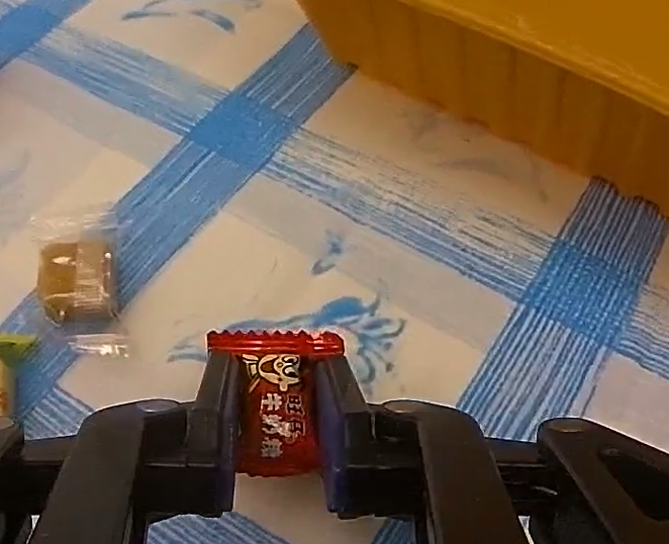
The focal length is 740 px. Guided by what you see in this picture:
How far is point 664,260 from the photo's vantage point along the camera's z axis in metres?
0.21

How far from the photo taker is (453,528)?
0.232 ft

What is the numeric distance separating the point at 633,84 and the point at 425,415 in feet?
0.33

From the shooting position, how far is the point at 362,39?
0.740 feet

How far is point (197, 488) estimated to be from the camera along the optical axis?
0.292ft

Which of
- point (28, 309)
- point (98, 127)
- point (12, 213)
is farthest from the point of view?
point (98, 127)

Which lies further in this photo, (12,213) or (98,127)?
(98,127)

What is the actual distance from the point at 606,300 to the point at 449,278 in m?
0.04

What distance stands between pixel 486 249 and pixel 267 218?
63 mm

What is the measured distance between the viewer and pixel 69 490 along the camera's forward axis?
0.242 feet

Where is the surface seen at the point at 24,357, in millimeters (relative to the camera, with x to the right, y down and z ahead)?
(-82, 24, 191)

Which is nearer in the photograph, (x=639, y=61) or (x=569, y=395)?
(x=569, y=395)

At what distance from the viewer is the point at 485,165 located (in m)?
0.23

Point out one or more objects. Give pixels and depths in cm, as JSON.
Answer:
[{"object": "brown candy", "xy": [75, 282], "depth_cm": 19.4}, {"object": "orange tray", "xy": [480, 69], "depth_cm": 20.2}, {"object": "small red candy", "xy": [272, 402], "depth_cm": 13.5}]

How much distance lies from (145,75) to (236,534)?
0.16m

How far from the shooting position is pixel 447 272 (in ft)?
0.68

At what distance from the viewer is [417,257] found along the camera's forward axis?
21.0 cm

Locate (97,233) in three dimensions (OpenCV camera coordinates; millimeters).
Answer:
(-70, -11, 216)
